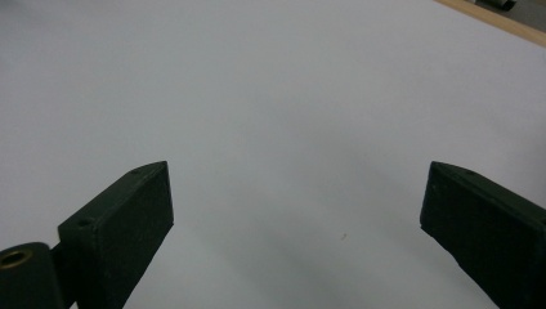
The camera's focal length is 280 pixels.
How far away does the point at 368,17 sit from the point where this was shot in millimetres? 312 mm
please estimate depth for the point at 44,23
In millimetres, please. 254 mm
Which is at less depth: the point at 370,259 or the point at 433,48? the point at 370,259
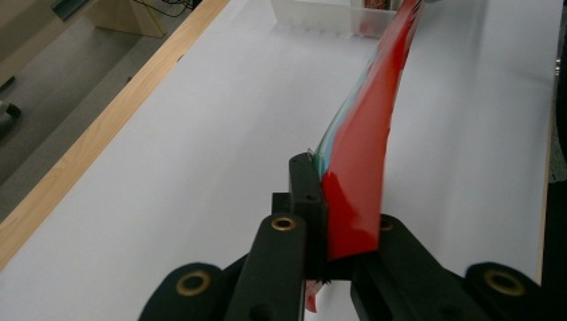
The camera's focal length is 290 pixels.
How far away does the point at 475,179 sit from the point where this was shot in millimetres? 282 mm
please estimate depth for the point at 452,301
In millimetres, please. 51 mm
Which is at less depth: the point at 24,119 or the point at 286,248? the point at 286,248
